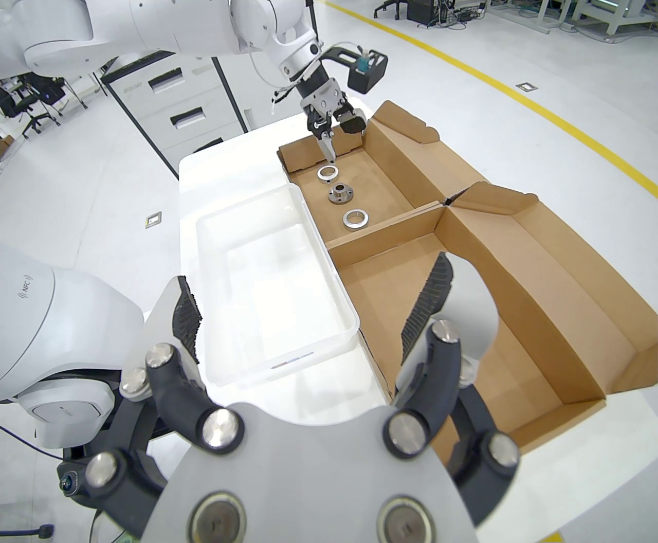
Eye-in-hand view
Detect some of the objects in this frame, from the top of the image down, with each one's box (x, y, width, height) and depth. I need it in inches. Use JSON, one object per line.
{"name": "white drawer cabinet", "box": [113, 55, 112, 65], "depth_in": 32.5}
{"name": "white drawer cabinet", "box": [138, 86, 99, 63], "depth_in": 37.1}
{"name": "brown cardboard box", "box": [281, 104, 377, 347], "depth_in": 10.7}
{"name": "white drawer cabinet", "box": [162, 121, 81, 51], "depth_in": 40.5}
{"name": "silver metal ring", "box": [317, 165, 22, 19], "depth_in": 22.5}
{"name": "clear plastic bin", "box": [196, 184, 163, 202], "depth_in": 17.1}
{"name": "silver metal ring", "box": [343, 209, 26, 22], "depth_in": 19.5}

